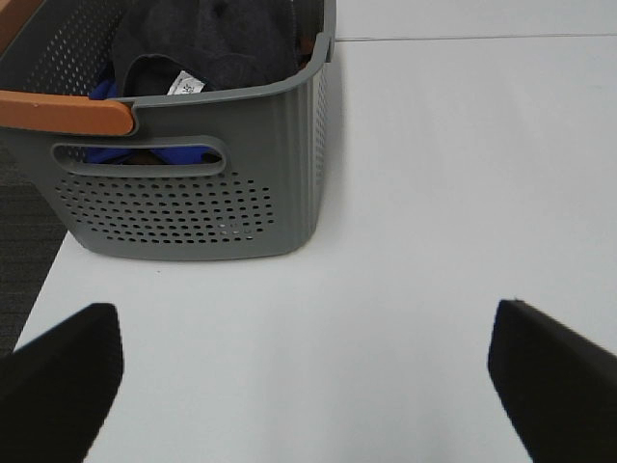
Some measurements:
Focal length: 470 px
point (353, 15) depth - 74.6 cm
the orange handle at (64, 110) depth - 29.5 cm
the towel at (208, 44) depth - 50.3 cm
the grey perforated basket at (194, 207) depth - 37.7 cm
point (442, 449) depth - 33.1 cm
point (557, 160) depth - 51.6 cm
